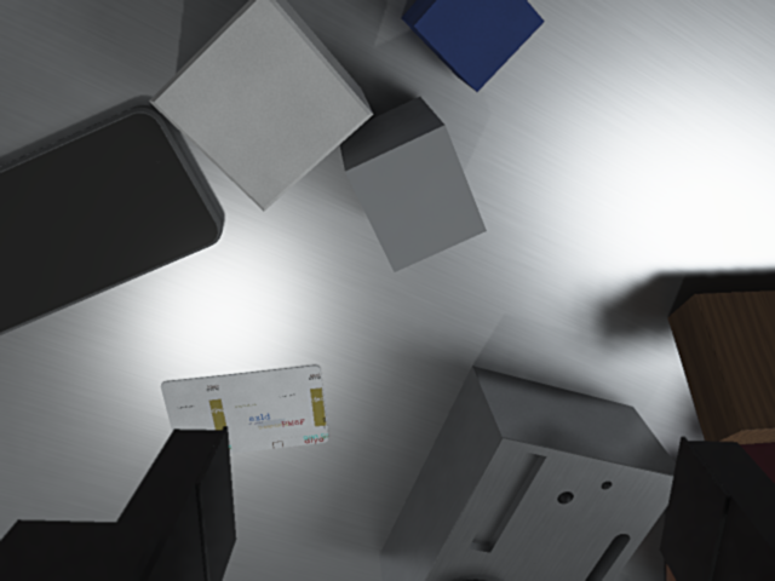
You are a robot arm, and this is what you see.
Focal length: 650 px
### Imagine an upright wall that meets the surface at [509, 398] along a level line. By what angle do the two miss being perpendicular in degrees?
About 90°.

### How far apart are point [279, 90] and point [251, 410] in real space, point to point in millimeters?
About 194 millimetres.

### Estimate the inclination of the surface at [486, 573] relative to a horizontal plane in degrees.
About 1°.

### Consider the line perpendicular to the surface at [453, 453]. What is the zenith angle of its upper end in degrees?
About 90°.

